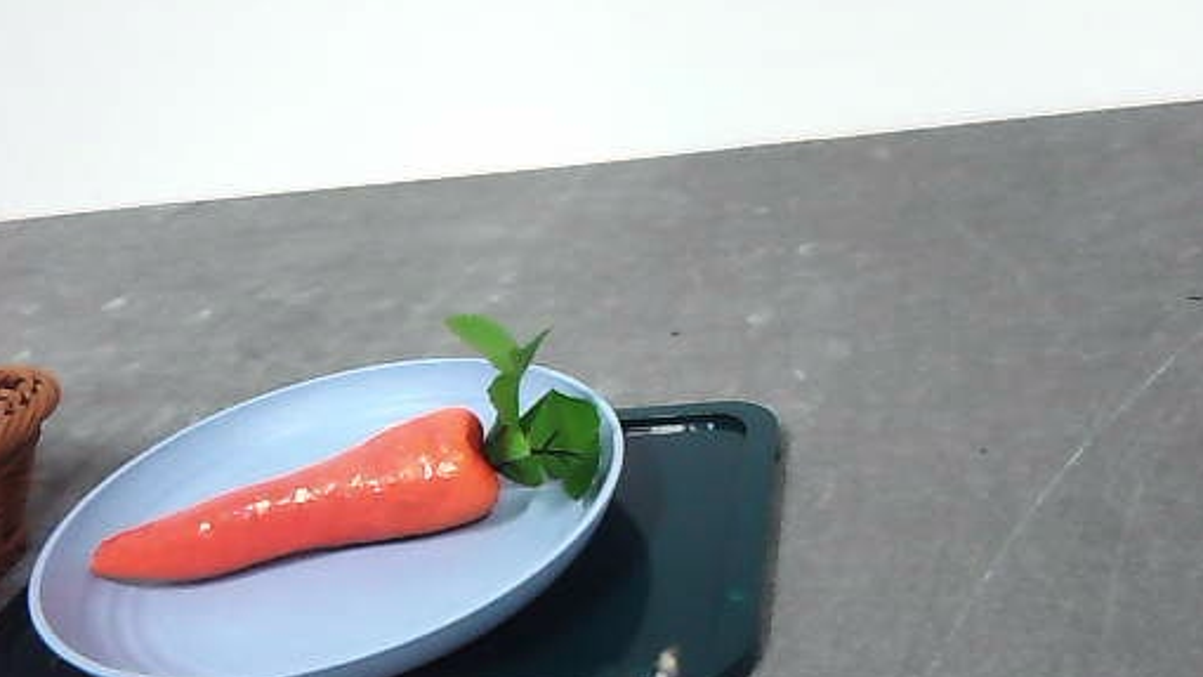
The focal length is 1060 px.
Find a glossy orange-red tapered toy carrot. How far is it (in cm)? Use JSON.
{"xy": [423, 477], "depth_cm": 36.2}
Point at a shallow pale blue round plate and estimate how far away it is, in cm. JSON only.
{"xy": [307, 626], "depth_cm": 34.8}
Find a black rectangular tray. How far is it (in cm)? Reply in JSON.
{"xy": [673, 572], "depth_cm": 35.0}
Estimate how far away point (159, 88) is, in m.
0.808
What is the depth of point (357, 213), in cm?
76.1
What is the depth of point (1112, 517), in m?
0.346
